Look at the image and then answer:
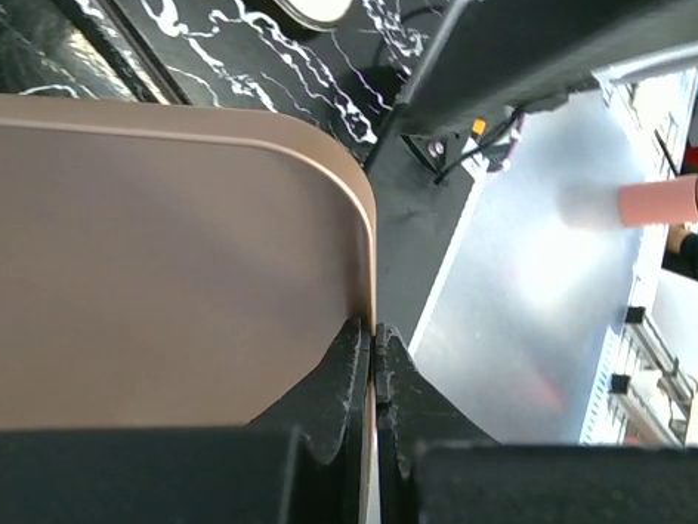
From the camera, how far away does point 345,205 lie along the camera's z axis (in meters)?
0.12

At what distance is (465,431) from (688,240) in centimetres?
228.4

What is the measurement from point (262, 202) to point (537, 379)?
599 mm

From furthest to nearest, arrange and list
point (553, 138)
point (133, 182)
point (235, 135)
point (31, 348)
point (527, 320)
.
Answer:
point (553, 138)
point (527, 320)
point (31, 348)
point (133, 182)
point (235, 135)

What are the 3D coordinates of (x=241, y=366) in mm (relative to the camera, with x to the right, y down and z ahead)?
(-31, 30, 170)

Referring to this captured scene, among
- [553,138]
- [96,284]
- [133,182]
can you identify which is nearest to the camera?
[133,182]

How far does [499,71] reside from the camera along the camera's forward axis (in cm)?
13.8

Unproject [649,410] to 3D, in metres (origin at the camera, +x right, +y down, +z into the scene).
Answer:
(0.440, 0.217, 0.816)

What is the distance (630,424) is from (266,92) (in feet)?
2.30

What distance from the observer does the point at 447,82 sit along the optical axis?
144 millimetres

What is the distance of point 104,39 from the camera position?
1.139 ft

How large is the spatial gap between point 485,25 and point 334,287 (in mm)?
79

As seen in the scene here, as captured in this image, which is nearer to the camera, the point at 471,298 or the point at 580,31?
the point at 580,31

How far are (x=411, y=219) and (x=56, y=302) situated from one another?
384 mm

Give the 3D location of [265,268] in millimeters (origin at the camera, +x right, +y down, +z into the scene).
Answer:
(-20, 2, 139)

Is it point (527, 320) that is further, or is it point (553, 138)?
point (553, 138)

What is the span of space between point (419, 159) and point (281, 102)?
0.493 feet

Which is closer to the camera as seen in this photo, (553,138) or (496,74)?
(496,74)

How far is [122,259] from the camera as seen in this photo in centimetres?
14.6

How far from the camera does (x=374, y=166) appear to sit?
49.0 cm

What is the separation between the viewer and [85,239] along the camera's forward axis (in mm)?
142

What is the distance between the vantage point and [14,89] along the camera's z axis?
0.32 m

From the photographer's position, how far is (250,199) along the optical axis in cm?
12.4
